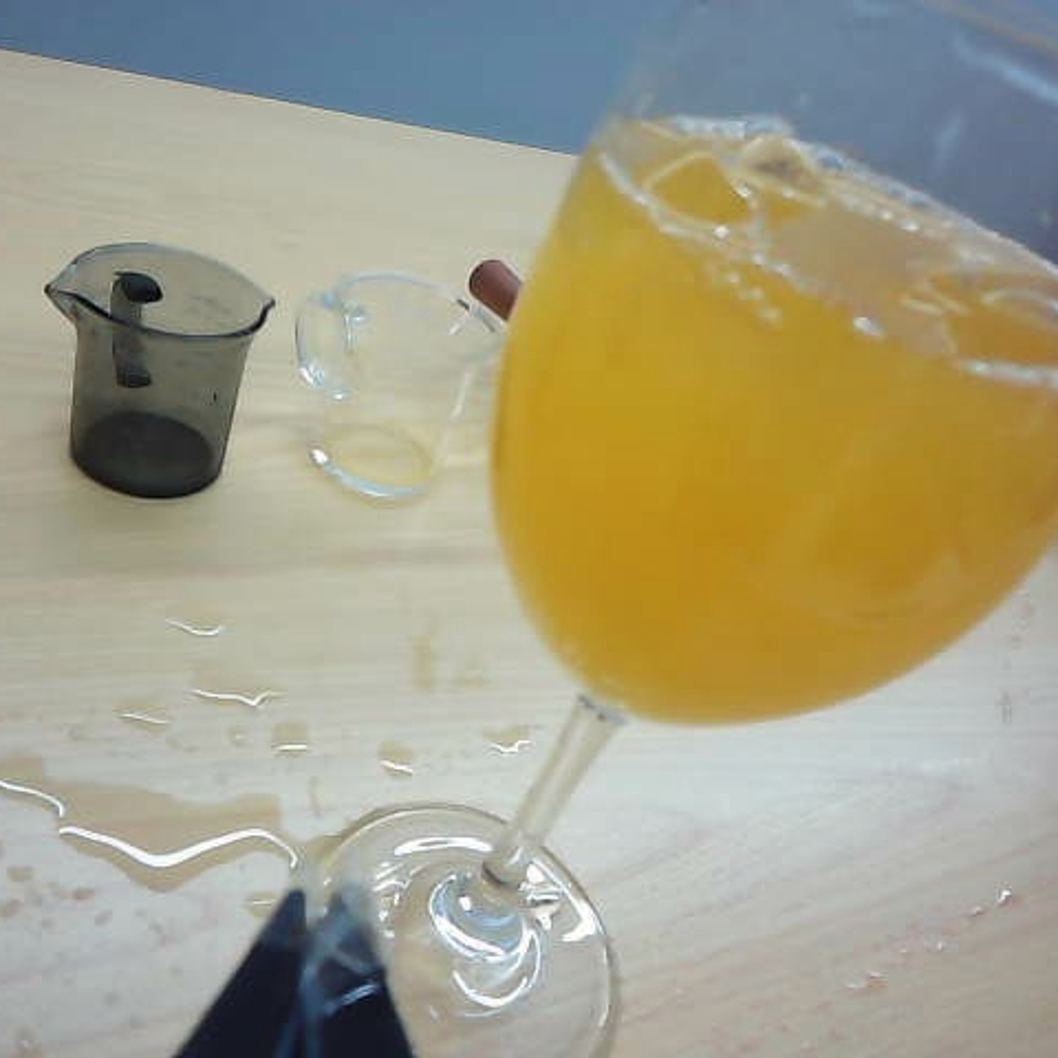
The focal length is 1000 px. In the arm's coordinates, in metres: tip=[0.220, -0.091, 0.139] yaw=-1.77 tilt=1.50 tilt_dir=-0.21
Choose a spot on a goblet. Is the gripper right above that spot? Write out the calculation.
Goblet: at (770, 422)
Where the gripper would land: below the image
Offset right in the image: about 0.037 m
Offset up in the image: about 0.036 m
Image right, in the arm's axes = (cos(yaw), sin(yaw)) = (cos(-1.77), sin(-1.77)) = (-0.198, -0.980)
Image up, in the arm's axes = (-sin(yaw), cos(yaw)) = (0.980, -0.198)
Move = offset right * image right + offset up * image up = 0.037 * (-0.198, -0.980) + 0.036 * (0.980, -0.198) = (0.028, -0.043) m
New position = tip + move = (0.220, -0.091) + (0.028, -0.043) = (0.248, -0.134) m
Length of the move = sqrt(0.028^2 + (-0.043)^2) = 0.051 m
Lined up (within 0.02 m)? 0.051 >= 0.02, so no
